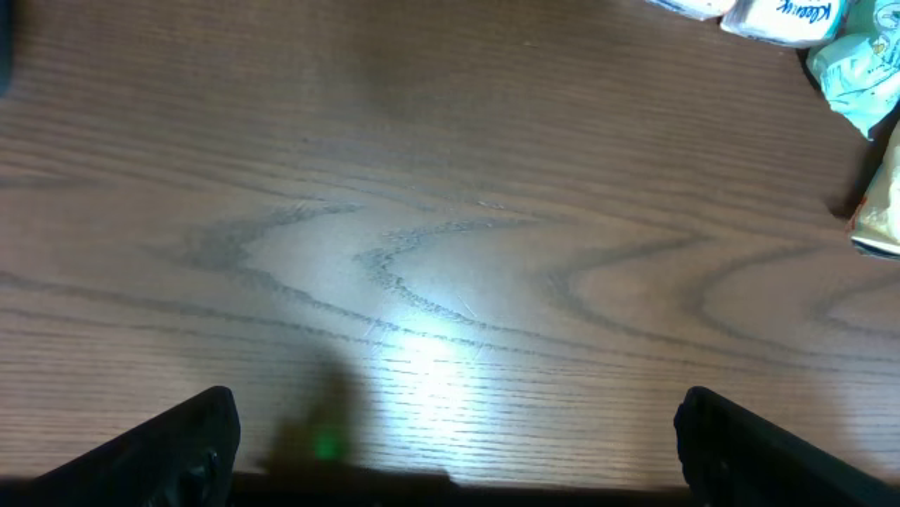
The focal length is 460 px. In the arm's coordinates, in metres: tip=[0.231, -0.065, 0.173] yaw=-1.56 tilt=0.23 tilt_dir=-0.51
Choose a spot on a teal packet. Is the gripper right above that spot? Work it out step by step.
Teal packet: pixel (854, 64)
Where the gripper would land: (415, 233)
Offset right in the picture ≈ 0.237 m
Offset up in the picture ≈ 0.096 m
Picture right, in the arm's axes = (cos(yaw), sin(yaw)) = (cos(-1.56), sin(-1.56)) = (0.011, -1.000)
Picture up, in the arm's axes = (-sin(yaw), cos(yaw)) = (1.000, 0.011)
Move = offset right × picture right + offset up × picture up = 0.237 × (0.011, -1.000) + 0.096 × (1.000, 0.011) = (0.099, -0.236) m
New position = tip + move = (0.231, -0.065) + (0.099, -0.236) = (0.330, -0.301) m
Distance to move = √(0.099² + (-0.236)²) = 0.256 m
Lined up (within 0.02 m)? 0.256 ≥ 0.02, so no
